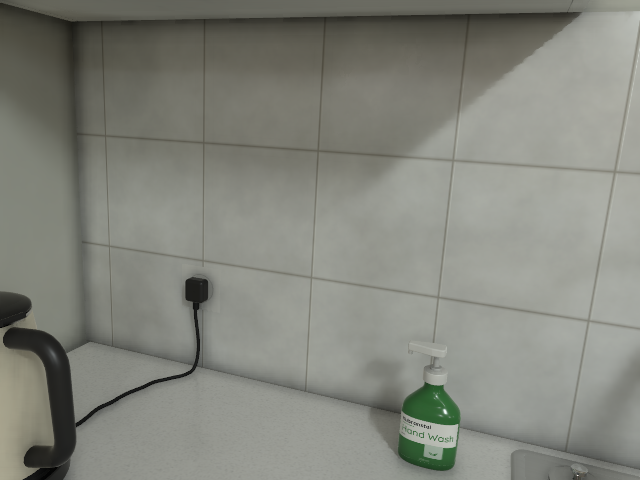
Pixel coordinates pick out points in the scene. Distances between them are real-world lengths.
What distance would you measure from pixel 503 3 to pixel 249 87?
380 millimetres

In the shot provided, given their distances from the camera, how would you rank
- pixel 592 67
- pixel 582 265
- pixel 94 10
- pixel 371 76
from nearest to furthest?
pixel 592 67, pixel 582 265, pixel 371 76, pixel 94 10

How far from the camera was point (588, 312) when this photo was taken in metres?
0.690

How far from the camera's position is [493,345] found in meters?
0.741

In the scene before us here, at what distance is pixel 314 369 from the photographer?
84.9 cm

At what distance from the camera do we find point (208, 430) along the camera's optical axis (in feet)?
2.426

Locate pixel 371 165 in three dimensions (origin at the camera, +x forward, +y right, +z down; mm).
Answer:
(753, 76, -109)

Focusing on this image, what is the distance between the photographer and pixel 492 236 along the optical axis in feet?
2.341

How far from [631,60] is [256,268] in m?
0.596

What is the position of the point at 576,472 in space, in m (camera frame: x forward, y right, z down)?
(0.650, 0.325, 0.295)

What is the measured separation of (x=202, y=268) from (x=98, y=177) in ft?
0.848

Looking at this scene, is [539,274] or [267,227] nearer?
[539,274]

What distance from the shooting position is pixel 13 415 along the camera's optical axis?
1.839 ft

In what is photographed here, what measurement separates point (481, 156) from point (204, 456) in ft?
1.801

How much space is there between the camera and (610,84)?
0.633 metres

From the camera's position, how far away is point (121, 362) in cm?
93.0

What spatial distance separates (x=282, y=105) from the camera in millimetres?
783

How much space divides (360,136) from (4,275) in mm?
607

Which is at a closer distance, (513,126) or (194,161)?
(513,126)

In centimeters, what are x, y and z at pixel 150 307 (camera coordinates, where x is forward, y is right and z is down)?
(94.1, -31.1, 12.4)

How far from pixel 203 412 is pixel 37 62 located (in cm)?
62.1

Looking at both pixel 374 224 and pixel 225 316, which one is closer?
pixel 374 224

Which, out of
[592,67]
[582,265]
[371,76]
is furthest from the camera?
[371,76]
